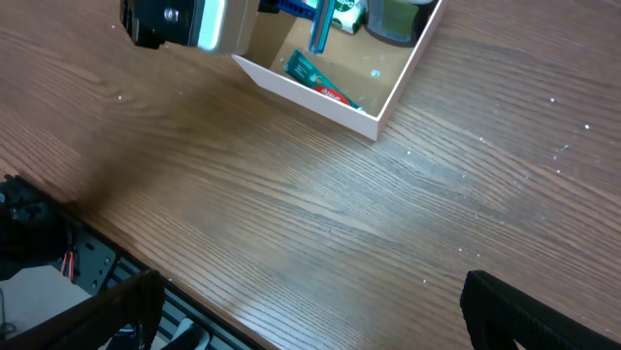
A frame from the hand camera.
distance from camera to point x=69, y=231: 454 mm.
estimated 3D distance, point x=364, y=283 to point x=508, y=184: 213 mm.
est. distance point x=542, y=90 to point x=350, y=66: 238 mm.
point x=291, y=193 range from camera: 426 mm.
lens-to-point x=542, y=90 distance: 380 mm.
